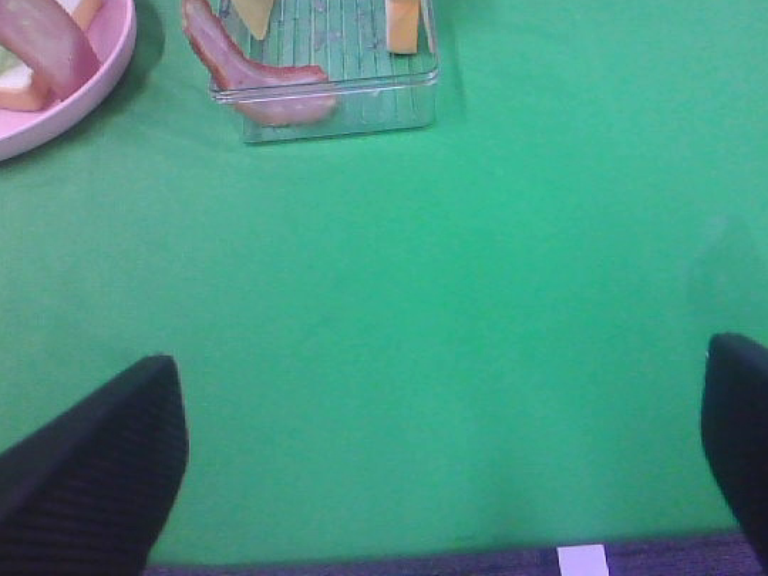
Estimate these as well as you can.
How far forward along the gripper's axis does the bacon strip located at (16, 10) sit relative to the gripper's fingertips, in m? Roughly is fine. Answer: 0.33
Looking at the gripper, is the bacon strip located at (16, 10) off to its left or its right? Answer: left
